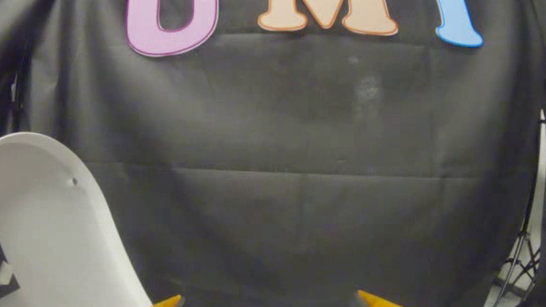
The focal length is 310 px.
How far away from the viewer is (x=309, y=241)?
0.710 m

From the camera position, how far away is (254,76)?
0.747 meters

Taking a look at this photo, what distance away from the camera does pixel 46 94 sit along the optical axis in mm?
698

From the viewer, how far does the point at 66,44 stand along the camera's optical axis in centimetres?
73.7

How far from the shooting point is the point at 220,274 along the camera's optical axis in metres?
0.745

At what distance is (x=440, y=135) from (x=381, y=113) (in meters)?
0.166

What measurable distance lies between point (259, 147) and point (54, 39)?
72.9 centimetres

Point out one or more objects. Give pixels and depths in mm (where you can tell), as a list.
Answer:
- thin black tripod stand (515, 276): 893 mm
- white oval plastic toilet lid (48, 247)

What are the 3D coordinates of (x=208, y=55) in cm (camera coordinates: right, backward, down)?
(-16.1, -75.8, -28.9)

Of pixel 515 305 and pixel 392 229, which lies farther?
pixel 515 305

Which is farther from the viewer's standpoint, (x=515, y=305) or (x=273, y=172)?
(x=515, y=305)

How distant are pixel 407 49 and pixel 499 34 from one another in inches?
13.28

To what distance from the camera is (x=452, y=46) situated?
2.341 ft

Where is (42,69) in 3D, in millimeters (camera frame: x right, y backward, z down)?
(-656, -695, -299)

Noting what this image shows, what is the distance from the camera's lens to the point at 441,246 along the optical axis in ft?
2.299

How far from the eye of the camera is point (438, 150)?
0.700 meters

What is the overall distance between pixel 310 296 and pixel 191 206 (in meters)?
0.401
